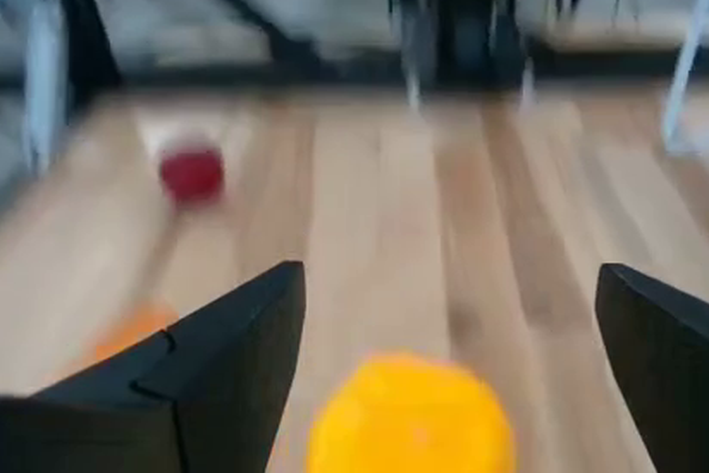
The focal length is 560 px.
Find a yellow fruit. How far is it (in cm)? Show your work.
Position in the image: (408, 427)
Opposite edges: (314, 424), (510, 424)
Size in the image = 510 - 314 = 196 px
True size: about 6.7 cm
Depth = focal length * true size / size in the image = 560 * 6.7 / 196 = 19.1 cm
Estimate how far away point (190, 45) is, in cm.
61.2
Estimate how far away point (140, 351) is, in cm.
6.8
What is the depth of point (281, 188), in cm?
41.8
